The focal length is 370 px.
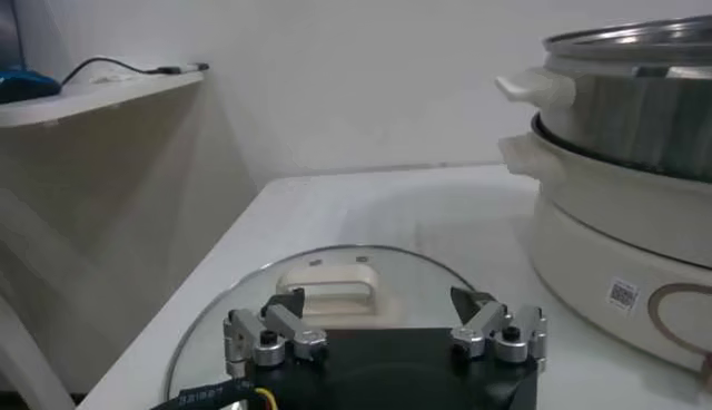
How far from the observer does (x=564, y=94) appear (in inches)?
10.32

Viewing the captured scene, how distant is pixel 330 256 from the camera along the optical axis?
43.4 cm

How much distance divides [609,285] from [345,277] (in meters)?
0.200

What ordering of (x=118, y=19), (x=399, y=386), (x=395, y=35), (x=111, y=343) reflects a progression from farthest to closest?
(x=111, y=343) → (x=118, y=19) → (x=395, y=35) → (x=399, y=386)

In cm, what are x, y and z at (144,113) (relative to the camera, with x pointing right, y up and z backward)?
(-41.7, 18.4, -70.2)

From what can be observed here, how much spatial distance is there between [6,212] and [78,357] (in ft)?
1.568

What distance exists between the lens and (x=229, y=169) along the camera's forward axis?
73.4 cm

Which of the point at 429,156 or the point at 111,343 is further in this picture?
the point at 111,343

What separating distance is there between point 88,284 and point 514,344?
43.19 inches

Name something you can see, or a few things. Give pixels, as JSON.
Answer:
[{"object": "glass lid", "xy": [204, 348]}]

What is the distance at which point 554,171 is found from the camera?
28.7cm

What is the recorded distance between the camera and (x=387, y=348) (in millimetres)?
157

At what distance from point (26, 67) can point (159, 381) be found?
2.411 ft

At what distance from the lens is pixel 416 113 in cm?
64.0

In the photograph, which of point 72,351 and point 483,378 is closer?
point 483,378

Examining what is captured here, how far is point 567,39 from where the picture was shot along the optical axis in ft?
1.138

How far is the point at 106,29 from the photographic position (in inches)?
25.43

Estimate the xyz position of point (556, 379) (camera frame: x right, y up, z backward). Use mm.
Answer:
(145, -125, -266)
